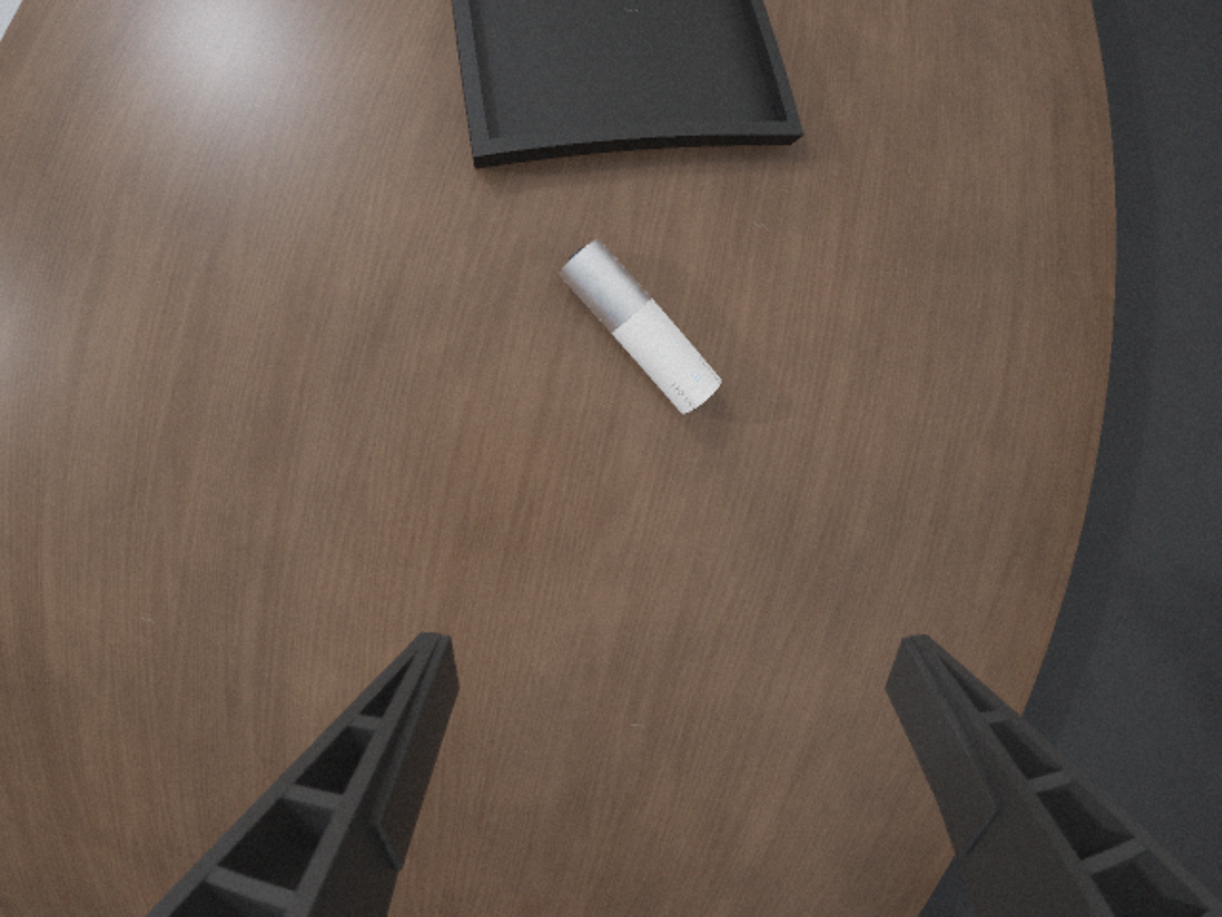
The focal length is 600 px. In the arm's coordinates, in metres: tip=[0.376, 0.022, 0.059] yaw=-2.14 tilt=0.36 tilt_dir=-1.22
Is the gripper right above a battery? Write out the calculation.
Battery: pixel (640, 325)
Going straight down, the gripper lands at: (568, 513)
Offset right in the picture ≈ 0.020 m
Offset up in the picture ≈ 0.065 m
Picture right, in the arm's axes = (cos(yaw), sin(yaw)) = (cos(-2.14), sin(-2.14)) = (-0.539, -0.842)
Picture up, in the arm's axes = (-sin(yaw), cos(yaw)) = (0.842, -0.539)
Move = offset right × picture right + offset up × picture up = 0.020 × (-0.539, -0.842) + 0.065 × (0.842, -0.539) = (0.044, -0.052) m
Target = tip + move = (0.376, 0.022) + (0.044, -0.052) = (0.420, -0.030) m
Distance to move = √(0.044² + (-0.052)²) = 0.068 m
Lined up (within 0.02 m)? 0.068 ≥ 0.02, so no
